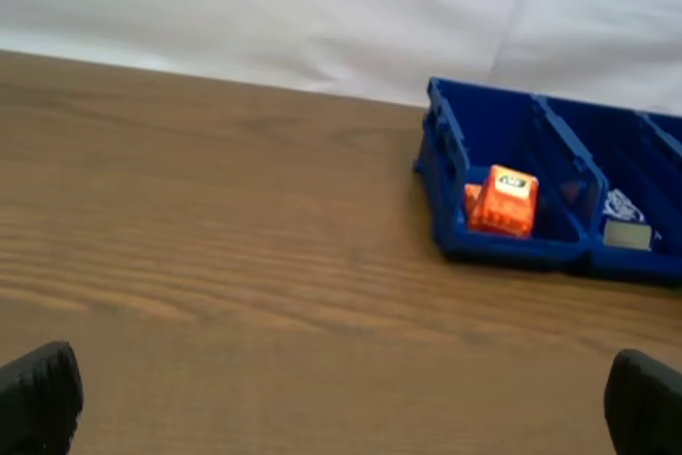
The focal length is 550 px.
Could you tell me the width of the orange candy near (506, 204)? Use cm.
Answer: 4.2 cm
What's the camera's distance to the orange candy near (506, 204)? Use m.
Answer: 0.390 m
